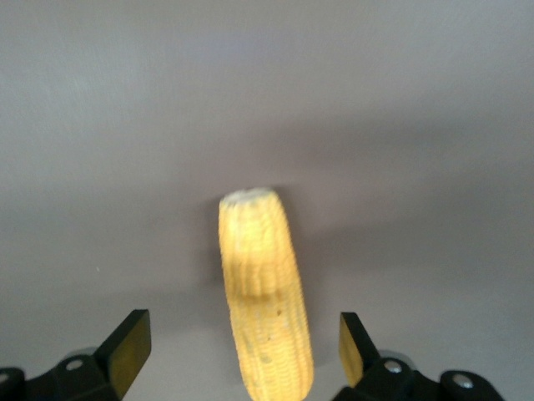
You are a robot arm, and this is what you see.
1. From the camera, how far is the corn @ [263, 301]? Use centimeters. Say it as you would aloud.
Nineteen centimetres.
